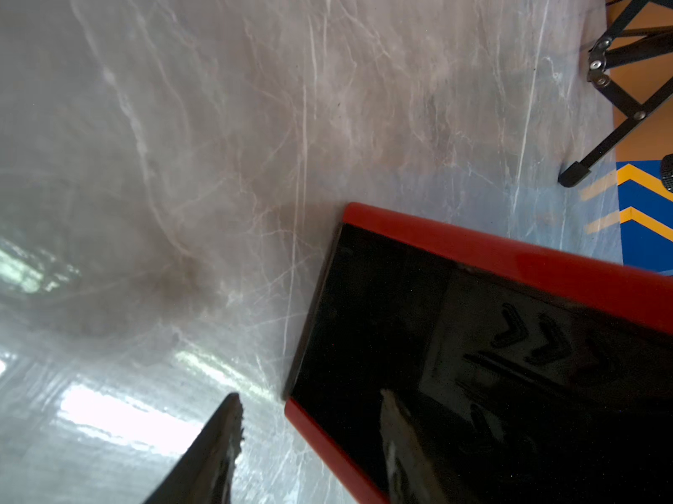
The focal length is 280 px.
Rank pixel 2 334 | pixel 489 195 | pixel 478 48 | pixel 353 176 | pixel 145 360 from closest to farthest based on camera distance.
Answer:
pixel 2 334
pixel 145 360
pixel 353 176
pixel 478 48
pixel 489 195

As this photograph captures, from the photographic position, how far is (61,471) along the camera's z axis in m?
0.094

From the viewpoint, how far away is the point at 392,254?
121mm

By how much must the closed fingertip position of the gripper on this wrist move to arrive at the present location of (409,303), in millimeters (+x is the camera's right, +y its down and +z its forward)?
(35, -31, 16)

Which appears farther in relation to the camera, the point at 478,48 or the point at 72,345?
the point at 478,48

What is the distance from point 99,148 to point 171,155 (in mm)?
21

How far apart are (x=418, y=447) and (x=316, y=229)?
0.305 feet

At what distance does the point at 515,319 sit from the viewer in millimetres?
92

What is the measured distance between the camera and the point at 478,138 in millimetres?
206

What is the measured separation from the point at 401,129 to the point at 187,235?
12.4cm

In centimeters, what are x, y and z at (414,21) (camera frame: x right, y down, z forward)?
(4.1, -11.5, 15.3)

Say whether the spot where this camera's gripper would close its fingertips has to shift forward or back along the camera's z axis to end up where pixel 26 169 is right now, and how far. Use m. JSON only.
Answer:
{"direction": "back", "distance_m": 0.020}

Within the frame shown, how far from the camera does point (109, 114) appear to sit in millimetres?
85

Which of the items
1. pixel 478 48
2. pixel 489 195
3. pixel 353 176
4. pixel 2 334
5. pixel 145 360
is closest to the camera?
pixel 2 334

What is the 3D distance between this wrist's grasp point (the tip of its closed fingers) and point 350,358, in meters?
0.030

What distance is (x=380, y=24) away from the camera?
0.140 metres

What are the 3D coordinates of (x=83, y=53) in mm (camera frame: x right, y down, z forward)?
(-76, -56, 78)

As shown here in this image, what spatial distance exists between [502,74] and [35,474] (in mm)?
314

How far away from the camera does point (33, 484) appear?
0.294 ft

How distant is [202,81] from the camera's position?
9.9 cm

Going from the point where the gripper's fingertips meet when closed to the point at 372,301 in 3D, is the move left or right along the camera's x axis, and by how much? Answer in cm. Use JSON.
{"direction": "right", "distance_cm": 2.3}

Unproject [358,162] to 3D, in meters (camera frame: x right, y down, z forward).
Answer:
(0.011, -0.044, 0.148)

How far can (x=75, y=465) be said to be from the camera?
9.6 cm

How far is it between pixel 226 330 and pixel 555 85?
321 millimetres

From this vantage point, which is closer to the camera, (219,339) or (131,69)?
(131,69)

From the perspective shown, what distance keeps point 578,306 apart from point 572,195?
0.316 meters

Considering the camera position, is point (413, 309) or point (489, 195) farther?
point (489, 195)
